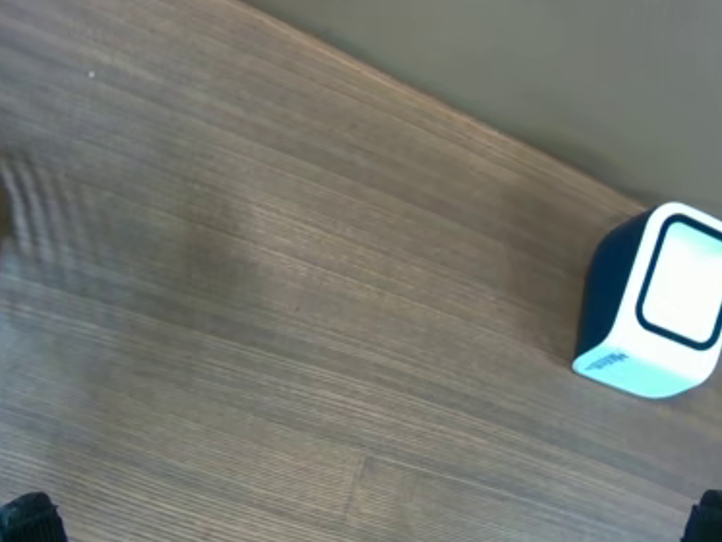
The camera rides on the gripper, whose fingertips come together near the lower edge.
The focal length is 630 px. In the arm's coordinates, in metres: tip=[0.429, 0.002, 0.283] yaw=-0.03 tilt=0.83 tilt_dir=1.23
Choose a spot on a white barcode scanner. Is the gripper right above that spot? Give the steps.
White barcode scanner: pixel (668, 271)
Going straight down, the gripper lands at: (209, 515)
Error right in the picture ~ 0.283 m
Error up in the picture ~ 0.162 m
Picture right, in the arm's axes = (cos(yaw), sin(yaw)) = (cos(-0.03), sin(-0.03)) = (1.000, -0.030)
Picture up, in the arm's axes = (-sin(yaw), cos(yaw)) = (0.030, 1.000)
Move = error right * picture right + error up * picture up = 0.283 * (1.000, -0.030) + 0.162 * (0.030, 1.000) = (0.288, 0.154) m
Goal = tip + move = (0.429, 0.002) + (0.288, 0.154) = (0.717, 0.156) m
Length of the move = sqrt(0.288**2 + 0.154**2) = 0.327 m
Lined up (within 0.02 m)? 0.327 >= 0.02, so no
